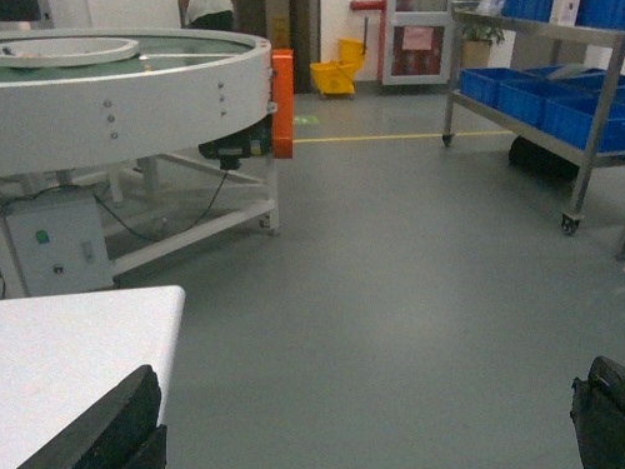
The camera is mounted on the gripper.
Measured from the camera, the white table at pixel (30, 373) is 0.473 m away.
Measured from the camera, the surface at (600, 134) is 2.213 m away.
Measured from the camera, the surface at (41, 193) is 1.619 m away.
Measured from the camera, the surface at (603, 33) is 2.153 m away.
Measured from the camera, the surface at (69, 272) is 1.619 m away.
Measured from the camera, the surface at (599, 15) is 2.520 m away.
